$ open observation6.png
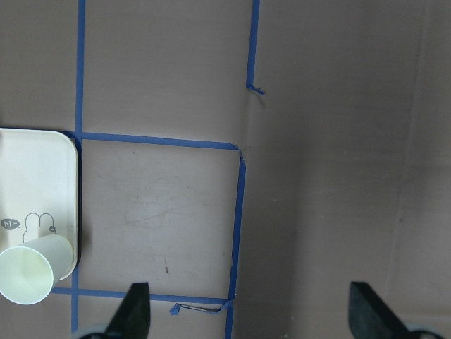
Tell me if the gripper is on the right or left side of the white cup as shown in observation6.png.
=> Right
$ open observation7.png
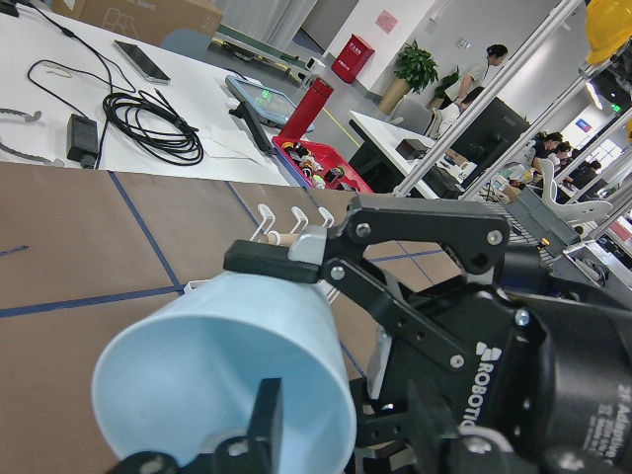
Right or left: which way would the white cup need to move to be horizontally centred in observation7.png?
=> Right
